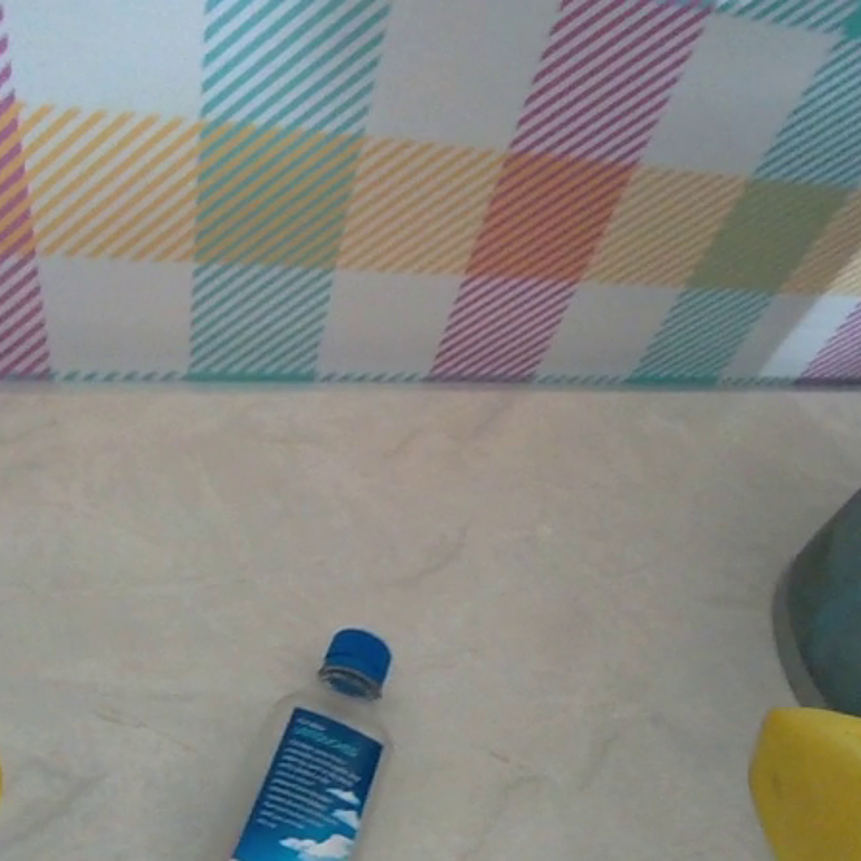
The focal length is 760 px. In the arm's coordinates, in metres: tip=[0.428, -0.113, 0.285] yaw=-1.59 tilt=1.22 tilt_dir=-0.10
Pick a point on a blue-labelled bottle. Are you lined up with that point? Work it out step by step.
Blue-labelled bottle: pixel (312, 798)
Going straight down, the gripper lands: below the image
Error right in the image ~ 0.024 m
Error up in the image ~ 0.066 m
Image right, in the arm's axes = (cos(yaw), sin(yaw)) = (cos(-1.59), sin(-1.59)) = (-0.019, -1.000)
Image up, in the arm's axes = (-sin(yaw), cos(yaw)) = (1.000, -0.019)
Move = error right * image right + error up * image up = 0.024 * (-0.019, -1.000) + 0.066 * (1.000, -0.019) = (0.066, -0.025) m
New position = tip + move = (0.428, -0.113) + (0.066, -0.025) = (0.494, -0.138) m
Length of the move = sqrt(0.066**2 + (-0.025)**2) = 0.071 m
Lined up (within 0.02 m)? 0.071 >= 0.02, so no
